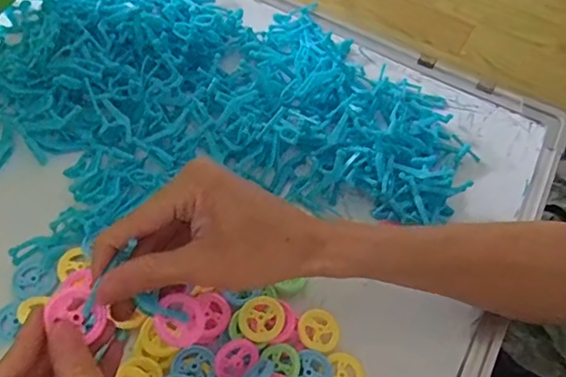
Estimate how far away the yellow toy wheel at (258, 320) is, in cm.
35.1
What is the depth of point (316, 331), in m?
0.359
